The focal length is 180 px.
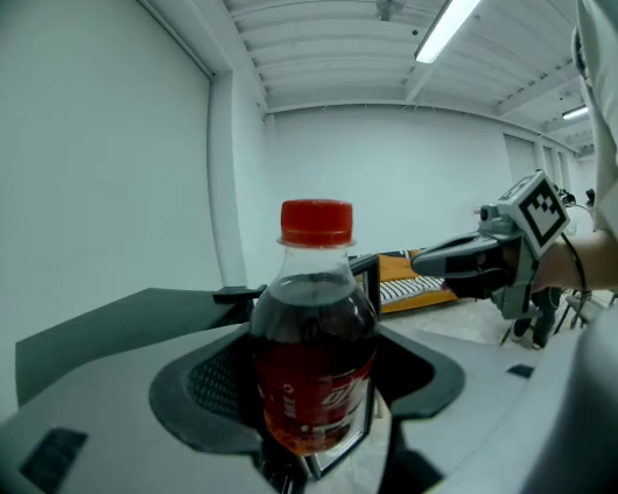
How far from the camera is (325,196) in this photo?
86.82 inches

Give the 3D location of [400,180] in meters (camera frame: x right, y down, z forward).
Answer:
(1.248, -0.908, 2.128)

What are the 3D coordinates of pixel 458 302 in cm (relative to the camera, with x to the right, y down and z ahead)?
(178.1, 68.5, 167.8)

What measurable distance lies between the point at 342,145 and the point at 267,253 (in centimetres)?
169.0

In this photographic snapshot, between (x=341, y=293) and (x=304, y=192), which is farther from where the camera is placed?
(x=304, y=192)

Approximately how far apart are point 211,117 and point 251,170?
0.59m

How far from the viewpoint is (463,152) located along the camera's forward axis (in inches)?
77.86

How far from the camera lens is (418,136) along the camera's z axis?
6.586 feet

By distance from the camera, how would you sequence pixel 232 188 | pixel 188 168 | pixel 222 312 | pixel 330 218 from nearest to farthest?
pixel 330 218, pixel 222 312, pixel 188 168, pixel 232 188

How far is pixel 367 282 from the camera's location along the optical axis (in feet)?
1.77

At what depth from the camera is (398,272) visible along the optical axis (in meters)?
2.00

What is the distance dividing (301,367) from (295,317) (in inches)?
1.04

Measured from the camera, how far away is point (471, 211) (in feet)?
6.85

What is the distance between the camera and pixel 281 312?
0.289 feet

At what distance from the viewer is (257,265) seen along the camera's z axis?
154.0cm

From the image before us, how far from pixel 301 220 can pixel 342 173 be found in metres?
2.32

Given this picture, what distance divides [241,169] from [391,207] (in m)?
1.88

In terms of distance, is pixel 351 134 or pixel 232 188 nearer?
pixel 232 188

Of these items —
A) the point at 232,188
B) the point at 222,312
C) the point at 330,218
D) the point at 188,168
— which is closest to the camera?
the point at 330,218

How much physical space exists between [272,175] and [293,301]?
7.734ft

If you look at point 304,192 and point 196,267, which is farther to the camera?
point 304,192

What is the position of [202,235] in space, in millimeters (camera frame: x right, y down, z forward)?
(-748, -72, 1125)

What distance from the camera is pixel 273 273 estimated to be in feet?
6.49
